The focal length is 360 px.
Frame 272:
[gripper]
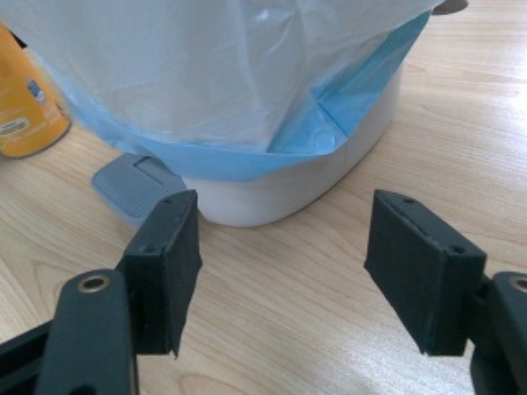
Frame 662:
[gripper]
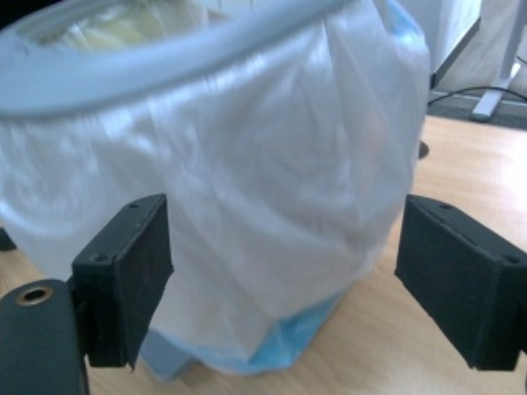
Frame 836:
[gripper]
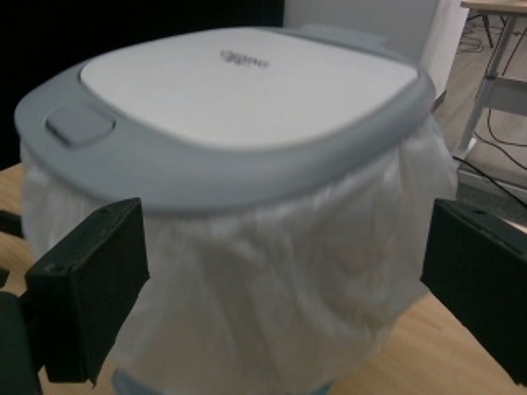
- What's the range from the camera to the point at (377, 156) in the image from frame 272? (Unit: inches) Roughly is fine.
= 9
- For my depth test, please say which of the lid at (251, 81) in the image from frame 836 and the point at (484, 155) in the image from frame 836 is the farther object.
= point at (484, 155) in the image from frame 836
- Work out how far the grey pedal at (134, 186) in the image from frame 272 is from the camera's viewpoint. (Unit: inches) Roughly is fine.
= 8
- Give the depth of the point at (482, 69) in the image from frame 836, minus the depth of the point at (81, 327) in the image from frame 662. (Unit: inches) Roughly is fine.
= 105
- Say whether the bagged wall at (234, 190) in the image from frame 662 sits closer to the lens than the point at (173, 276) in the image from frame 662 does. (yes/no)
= yes
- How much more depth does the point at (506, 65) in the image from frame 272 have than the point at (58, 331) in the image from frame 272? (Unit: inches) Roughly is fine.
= 9
